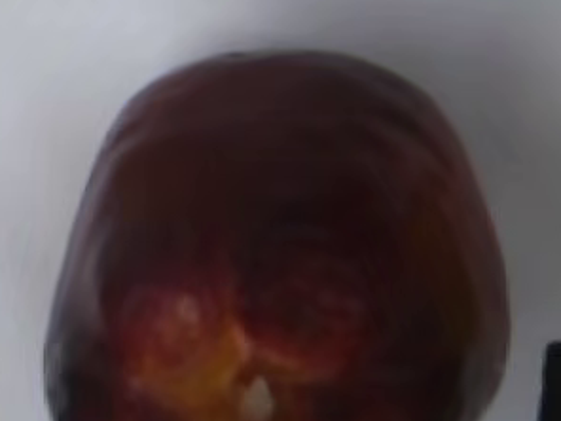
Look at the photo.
depth check: the surface at (x=342, y=156) beyond the surface at (x=23, y=88)? Format: JSON
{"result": false}
Figure out whether the surface at (x=215, y=329) or the surface at (x=4, y=255) is nearer the camera. Format: JSON
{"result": "surface at (x=215, y=329)"}
Give me the difference in range between the surface at (x=35, y=16) and the surface at (x=368, y=228), the first being farther. Use centimeters. A rough figure will do. Format: JSON
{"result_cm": 5}
